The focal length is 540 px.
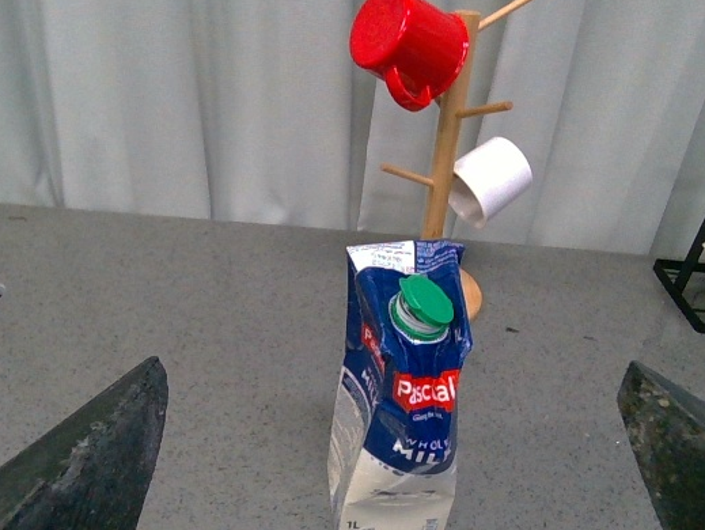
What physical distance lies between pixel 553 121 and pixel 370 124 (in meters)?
0.21

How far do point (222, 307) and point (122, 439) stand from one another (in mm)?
500

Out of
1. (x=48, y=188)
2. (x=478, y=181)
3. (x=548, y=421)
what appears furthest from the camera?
(x=48, y=188)

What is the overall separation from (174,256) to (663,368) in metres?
0.55

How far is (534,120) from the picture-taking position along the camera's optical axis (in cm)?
63.2

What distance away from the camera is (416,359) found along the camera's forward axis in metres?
0.27

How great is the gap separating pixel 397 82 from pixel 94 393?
0.36 metres

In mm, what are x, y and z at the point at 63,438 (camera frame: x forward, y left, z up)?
(73, 40, -24)

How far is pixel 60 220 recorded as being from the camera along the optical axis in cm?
70.3

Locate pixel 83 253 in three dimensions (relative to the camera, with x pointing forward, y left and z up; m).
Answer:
(0.641, 0.322, 0.014)

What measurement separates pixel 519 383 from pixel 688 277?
0.28m

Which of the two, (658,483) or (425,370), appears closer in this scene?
(658,483)

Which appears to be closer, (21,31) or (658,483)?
(658,483)

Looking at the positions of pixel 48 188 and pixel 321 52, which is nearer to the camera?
pixel 321 52

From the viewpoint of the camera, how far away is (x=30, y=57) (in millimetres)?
646

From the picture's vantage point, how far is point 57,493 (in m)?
0.07

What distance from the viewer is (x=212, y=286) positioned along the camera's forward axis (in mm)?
602

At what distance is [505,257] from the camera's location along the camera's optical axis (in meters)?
0.70

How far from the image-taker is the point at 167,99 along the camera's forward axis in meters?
0.65

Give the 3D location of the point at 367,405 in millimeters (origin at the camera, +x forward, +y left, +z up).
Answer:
(310, -9, -81)

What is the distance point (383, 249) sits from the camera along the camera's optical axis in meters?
0.30

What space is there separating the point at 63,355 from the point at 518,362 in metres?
0.43

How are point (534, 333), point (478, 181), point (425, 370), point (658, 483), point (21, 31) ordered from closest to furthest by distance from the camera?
1. point (658, 483)
2. point (425, 370)
3. point (478, 181)
4. point (534, 333)
5. point (21, 31)
